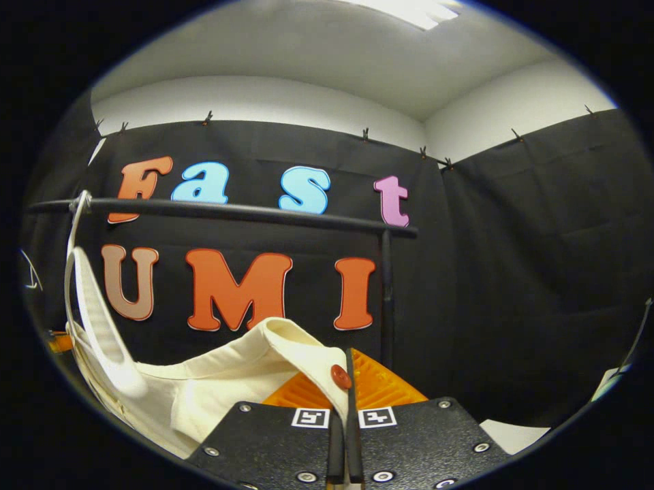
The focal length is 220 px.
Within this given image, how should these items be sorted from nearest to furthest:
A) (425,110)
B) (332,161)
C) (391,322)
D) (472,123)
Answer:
(391,322), (332,161), (472,123), (425,110)

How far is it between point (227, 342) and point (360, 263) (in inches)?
23.03

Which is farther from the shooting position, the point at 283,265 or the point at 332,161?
the point at 332,161

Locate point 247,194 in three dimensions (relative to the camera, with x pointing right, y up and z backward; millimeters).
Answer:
(-299, 216, -761)

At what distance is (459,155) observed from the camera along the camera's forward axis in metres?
1.578

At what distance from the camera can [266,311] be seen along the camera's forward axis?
0.680m

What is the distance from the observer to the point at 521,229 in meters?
0.692

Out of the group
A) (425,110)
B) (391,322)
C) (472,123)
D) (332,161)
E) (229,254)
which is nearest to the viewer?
(391,322)

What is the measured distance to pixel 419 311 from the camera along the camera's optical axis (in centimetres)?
85.2

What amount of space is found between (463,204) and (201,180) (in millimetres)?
1263

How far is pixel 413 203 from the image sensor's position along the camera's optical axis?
97.7 cm

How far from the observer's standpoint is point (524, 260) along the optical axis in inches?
25.88

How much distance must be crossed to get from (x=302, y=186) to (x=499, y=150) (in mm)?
1090

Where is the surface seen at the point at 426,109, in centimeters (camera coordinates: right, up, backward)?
(114.1, 183.5, -190.9)

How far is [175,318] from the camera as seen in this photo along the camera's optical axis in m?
0.571

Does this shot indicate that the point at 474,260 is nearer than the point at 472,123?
Yes

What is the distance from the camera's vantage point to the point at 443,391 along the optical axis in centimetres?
77.9

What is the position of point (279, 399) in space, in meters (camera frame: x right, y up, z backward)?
(-0.024, -0.082, -0.076)

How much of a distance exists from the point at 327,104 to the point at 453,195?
1.633 metres

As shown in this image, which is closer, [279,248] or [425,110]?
[279,248]

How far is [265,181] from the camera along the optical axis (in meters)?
0.792

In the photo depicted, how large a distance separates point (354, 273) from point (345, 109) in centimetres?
198.3

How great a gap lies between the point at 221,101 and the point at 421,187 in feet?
6.090
